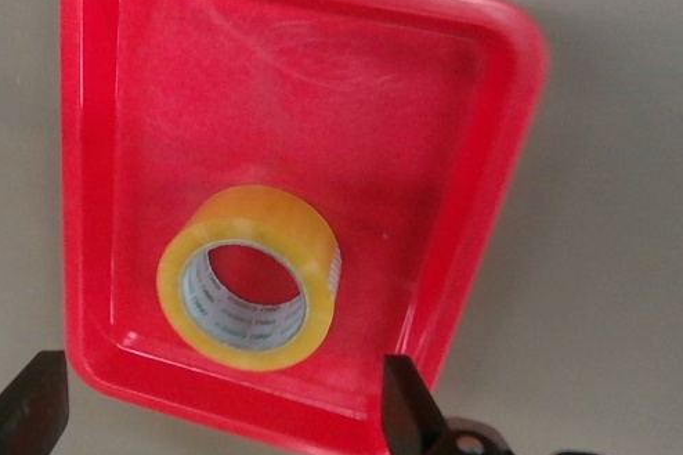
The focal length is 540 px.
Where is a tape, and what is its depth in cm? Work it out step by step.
Location: (242, 335)
Opposite edges: (212, 358), (294, 195)
Size in pixels = √((294 - 212)² + (358 - 195)²) = 182 px
Real size ≈ 12.0 cm
Distance = focal length · real size / size in pixels = 540 · 12.0 / 182 = 35.6 cm
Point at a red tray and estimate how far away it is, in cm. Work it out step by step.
Location: (371, 97)
Opposite edges: (64, 171), (484, 243)
Size in pixels = √((484 - 64)² + (243 - 171)²) = 426 px
Real size ≈ 26.3 cm
Distance = focal length · real size / size in pixels = 540 · 26.3 / 426 = 33.3 cm
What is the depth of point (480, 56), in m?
0.292
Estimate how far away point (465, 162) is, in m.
0.312
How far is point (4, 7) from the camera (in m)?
0.349
